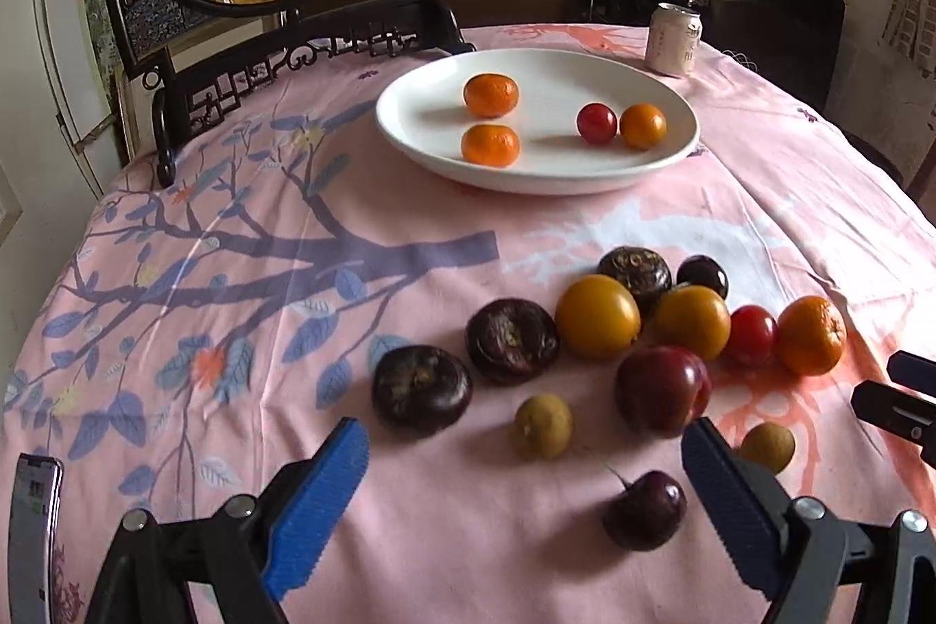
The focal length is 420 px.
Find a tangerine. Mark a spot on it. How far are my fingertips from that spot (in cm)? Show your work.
Where the fingertips would meet: pixel (522, 413), depth ≈ 13.1 cm
Tangerine: pixel (597, 315), depth ≈ 17.5 cm
Forward = object depth − fingertip depth = 17.5 − 13.1 = 4.4 cm
Right of the fingertips ≈ 3.1 cm
Down from the fingertips ≈ -3.0 cm
Total distance = √(forward² + right² + down²) = √(4.4² + 3.1² + (-3.0)²) = 6.2 cm
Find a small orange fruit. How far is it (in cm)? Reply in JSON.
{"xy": [490, 95], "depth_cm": 30.3}
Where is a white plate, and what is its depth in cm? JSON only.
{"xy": [422, 114], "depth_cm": 32.5}
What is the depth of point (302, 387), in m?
0.176
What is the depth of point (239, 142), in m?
0.334
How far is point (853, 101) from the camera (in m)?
1.085
